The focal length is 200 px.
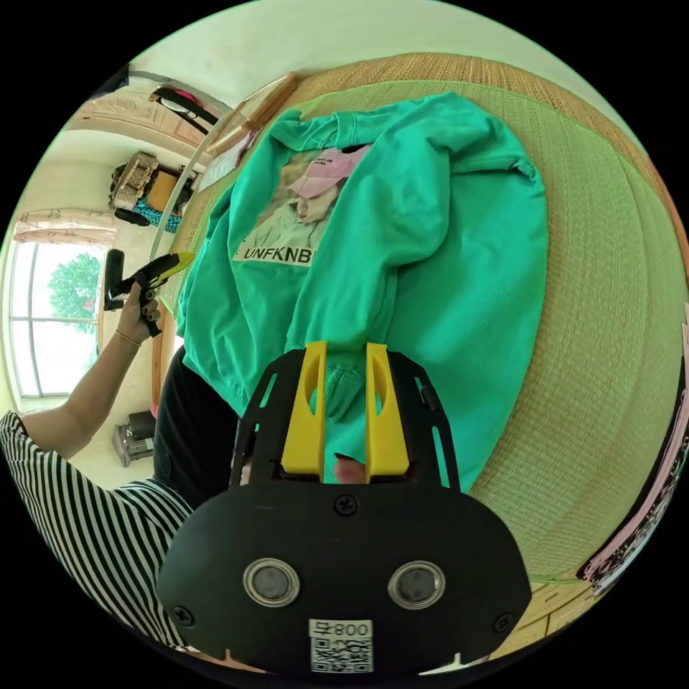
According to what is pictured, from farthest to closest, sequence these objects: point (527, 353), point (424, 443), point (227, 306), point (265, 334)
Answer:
point (227, 306), point (265, 334), point (527, 353), point (424, 443)

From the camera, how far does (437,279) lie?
143 millimetres

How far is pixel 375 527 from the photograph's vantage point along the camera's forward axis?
3.9 centimetres

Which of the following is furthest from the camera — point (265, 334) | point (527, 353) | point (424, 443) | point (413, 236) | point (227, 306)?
point (227, 306)

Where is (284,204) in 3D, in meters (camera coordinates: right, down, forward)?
(-0.088, -0.207, 0.236)

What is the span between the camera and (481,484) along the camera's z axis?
4.98 inches

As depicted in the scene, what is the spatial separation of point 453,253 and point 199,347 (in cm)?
34.5

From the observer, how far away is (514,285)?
110 mm

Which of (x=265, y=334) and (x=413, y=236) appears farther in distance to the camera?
(x=265, y=334)

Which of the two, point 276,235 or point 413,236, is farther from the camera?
point 276,235

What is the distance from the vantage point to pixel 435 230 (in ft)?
0.441

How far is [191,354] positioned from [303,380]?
29.6 centimetres

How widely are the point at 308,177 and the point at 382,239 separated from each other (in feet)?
0.629

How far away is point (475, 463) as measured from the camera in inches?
4.68

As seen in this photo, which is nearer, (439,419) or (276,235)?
(439,419)

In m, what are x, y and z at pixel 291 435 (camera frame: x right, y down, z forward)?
(-0.020, 0.031, 0.068)

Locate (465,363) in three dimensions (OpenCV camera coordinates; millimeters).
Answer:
(84, 10, 127)

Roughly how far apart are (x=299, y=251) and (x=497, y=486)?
0.310 meters

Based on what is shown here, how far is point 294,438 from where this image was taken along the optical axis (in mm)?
67

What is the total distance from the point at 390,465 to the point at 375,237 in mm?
153

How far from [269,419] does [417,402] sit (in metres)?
0.061

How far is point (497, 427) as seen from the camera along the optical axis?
4.54 inches

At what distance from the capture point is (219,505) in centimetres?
4.0
